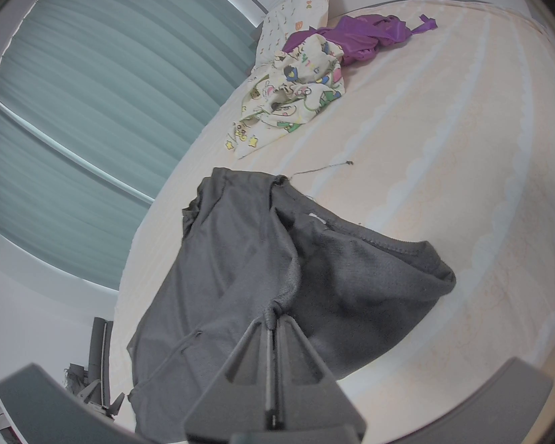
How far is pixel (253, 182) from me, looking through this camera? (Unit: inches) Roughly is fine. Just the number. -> 10
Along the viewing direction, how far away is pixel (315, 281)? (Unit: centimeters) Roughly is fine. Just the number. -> 12
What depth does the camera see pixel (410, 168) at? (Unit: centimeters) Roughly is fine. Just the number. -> 12
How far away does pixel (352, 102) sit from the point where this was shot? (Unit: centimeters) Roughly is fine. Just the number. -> 21
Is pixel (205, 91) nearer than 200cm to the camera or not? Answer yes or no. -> Yes.
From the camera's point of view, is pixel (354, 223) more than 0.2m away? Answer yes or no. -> No.
